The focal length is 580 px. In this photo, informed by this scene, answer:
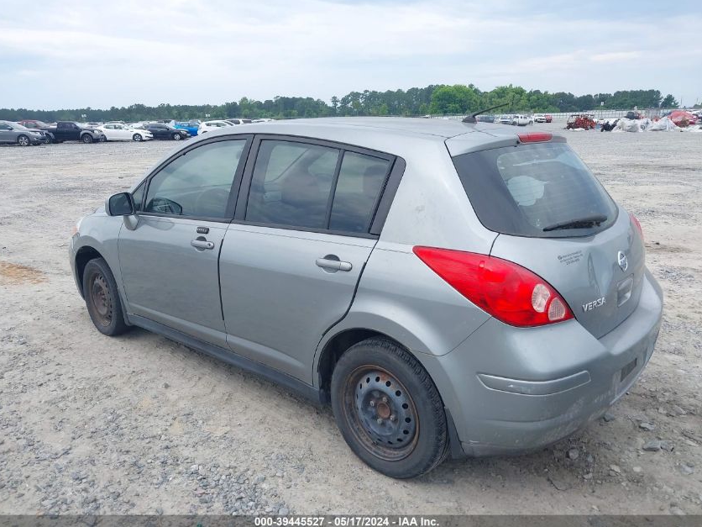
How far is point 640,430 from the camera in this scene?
11.1 feet

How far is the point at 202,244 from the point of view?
12.2 feet

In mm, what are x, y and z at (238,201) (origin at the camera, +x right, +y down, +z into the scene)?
(-706, -391, 3648)

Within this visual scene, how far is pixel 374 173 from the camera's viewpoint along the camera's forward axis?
3.04 m

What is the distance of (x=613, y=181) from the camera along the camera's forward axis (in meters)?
14.5

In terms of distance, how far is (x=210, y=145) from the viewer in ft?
13.1

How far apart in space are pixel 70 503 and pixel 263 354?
4.12 feet

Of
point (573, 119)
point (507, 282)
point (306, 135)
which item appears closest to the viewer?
point (507, 282)

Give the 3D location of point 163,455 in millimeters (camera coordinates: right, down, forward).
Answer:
(-1061, 1082, 3277)

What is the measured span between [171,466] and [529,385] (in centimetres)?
198

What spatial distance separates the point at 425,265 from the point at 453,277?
157mm

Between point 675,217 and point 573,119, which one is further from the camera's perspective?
point 573,119

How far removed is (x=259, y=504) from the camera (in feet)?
9.41

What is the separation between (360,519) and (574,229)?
5.68 feet

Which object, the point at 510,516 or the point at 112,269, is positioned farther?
the point at 112,269

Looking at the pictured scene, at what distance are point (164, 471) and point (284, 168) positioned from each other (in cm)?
184

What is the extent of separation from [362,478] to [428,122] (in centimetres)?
214

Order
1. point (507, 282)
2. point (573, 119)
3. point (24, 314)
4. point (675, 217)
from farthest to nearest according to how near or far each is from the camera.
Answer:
1. point (573, 119)
2. point (675, 217)
3. point (24, 314)
4. point (507, 282)

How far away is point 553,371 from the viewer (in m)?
2.45

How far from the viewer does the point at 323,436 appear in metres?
3.45

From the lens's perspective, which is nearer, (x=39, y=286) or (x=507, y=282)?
(x=507, y=282)

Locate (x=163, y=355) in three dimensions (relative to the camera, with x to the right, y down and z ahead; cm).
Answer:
(-149, 73, 460)

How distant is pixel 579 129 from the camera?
5376cm
